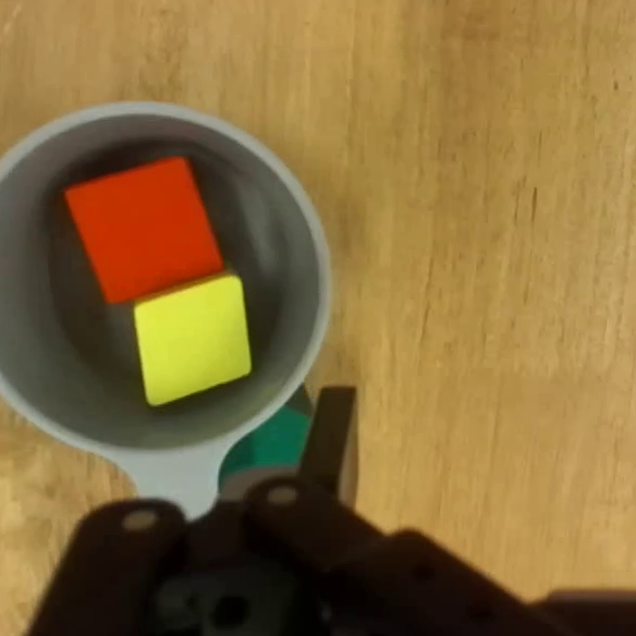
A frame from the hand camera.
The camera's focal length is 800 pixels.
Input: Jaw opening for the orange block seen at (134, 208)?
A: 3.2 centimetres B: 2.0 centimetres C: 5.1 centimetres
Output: A: 3.2 centimetres
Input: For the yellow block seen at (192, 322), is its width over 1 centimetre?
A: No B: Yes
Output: B: Yes
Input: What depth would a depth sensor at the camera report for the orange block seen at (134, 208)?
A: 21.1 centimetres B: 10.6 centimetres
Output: A: 21.1 centimetres
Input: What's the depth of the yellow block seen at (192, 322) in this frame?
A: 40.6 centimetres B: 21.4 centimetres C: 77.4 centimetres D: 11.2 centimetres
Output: B: 21.4 centimetres
